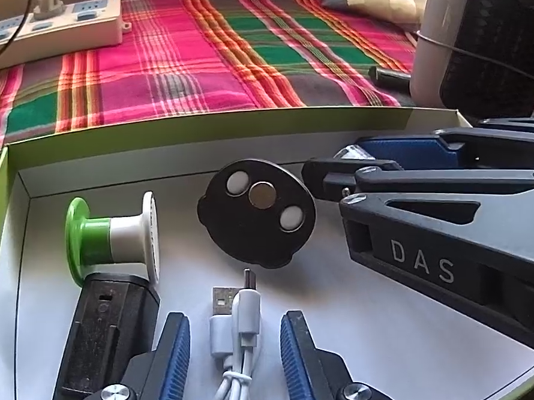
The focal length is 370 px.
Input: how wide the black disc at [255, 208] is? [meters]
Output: About 0.046 meters.
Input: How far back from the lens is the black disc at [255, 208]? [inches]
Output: It's about 5.6 inches away.
